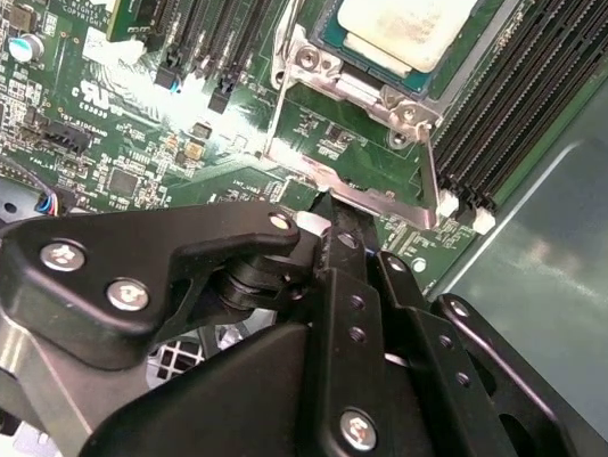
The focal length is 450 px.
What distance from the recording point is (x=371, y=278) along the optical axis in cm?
12.5

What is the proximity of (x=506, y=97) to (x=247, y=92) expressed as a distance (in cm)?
10.6

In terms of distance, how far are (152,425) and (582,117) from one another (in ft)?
0.668

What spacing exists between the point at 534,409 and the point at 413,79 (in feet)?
0.417

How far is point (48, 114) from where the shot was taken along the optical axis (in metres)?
0.187

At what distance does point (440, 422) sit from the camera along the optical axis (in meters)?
0.075

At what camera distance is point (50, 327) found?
66 mm

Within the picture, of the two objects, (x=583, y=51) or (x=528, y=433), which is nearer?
(x=528, y=433)

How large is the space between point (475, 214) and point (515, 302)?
1.59 inches

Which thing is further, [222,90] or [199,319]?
[222,90]

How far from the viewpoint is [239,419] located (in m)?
0.062

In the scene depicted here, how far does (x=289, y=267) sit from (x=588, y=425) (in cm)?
7.3

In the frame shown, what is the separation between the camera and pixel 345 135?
0.194m

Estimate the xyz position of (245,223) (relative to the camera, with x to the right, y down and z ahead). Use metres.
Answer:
(-0.014, -0.001, 0.106)

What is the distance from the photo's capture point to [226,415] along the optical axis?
0.062m

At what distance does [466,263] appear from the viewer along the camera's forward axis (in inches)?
8.82

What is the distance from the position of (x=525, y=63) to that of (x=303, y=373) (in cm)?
16.2

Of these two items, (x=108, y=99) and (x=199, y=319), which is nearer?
(x=199, y=319)

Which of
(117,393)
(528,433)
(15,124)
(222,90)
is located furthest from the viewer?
(15,124)

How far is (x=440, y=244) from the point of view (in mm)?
225

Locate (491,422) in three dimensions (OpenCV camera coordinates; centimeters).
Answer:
(3.2, 3.3, 7.6)

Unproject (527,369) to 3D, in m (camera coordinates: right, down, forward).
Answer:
(0.053, 0.033, 0.104)

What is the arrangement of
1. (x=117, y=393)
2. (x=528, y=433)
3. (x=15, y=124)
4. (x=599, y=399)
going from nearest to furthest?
(x=117, y=393), (x=528, y=433), (x=599, y=399), (x=15, y=124)
